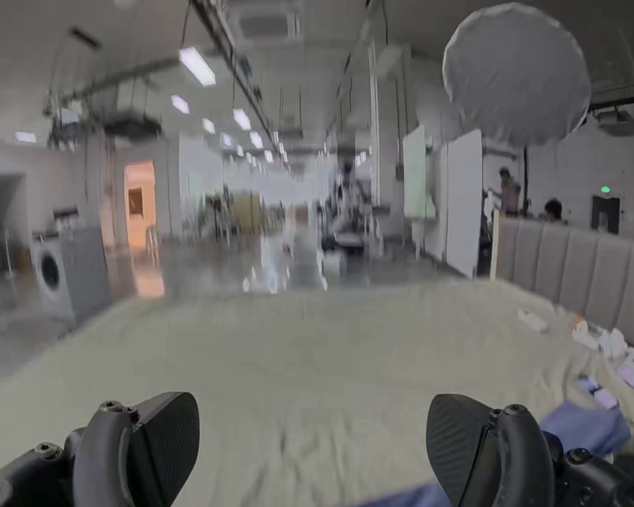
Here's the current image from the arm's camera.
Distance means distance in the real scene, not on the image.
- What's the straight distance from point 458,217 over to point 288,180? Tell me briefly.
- As the crow flies, point 458,217 to point 288,180 is 5.71 m.
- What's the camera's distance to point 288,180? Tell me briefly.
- The distance from the camera to point 288,180 is 7.96 m.
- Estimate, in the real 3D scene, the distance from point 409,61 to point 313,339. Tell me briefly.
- The straight-line distance between point 409,61 and point 313,339 is 7.73 m.
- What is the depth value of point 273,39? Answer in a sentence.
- Seen from the camera, point 273,39 lies at a depth of 3.01 m.
